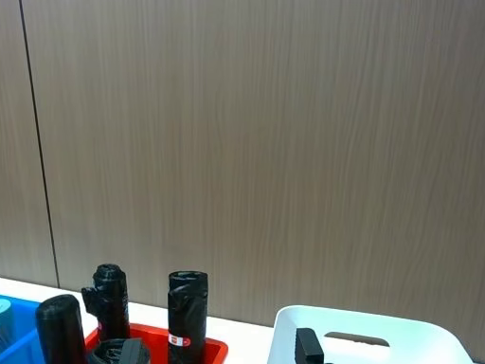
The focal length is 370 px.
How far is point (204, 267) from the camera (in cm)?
63.4
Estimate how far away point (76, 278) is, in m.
0.73
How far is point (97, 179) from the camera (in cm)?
64.8
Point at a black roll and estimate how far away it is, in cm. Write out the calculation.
Location: (188, 286)
Edge pixels: (169, 338), (204, 340)
Apparent span = √((204 - 169)² + (340 - 338)²) = 35 px
Actual span ≈ 4.0 cm
Distance from the camera = focal length · actual span / apparent span = 370 · 4.0 / 35 = 42.3 cm
